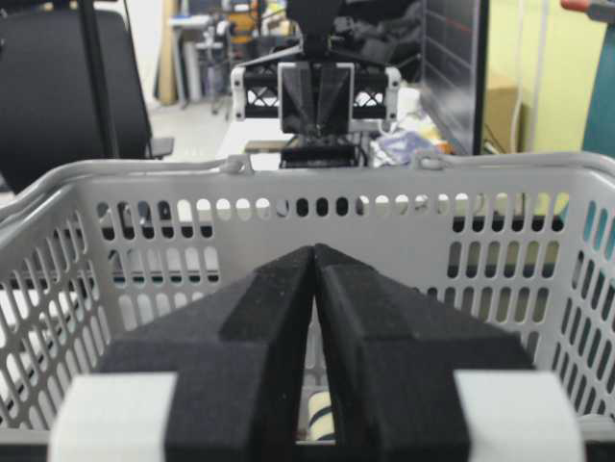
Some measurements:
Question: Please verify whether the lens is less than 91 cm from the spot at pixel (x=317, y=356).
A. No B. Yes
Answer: B

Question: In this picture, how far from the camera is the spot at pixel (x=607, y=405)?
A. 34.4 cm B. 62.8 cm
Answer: A

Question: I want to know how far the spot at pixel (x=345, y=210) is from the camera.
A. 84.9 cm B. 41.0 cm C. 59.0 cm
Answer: B

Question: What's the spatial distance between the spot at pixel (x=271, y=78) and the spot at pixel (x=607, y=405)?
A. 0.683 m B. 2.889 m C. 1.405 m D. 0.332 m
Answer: D

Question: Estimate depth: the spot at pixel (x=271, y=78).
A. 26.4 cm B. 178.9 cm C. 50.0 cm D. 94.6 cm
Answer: C

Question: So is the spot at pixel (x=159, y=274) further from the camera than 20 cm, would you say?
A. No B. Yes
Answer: B

